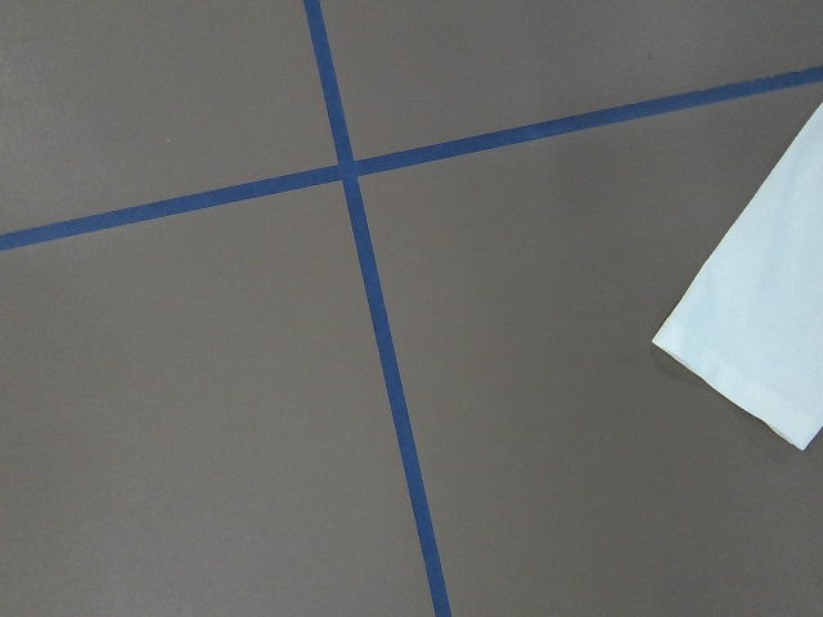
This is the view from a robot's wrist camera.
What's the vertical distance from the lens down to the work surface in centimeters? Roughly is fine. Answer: 38
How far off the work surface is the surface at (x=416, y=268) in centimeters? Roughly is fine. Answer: 0
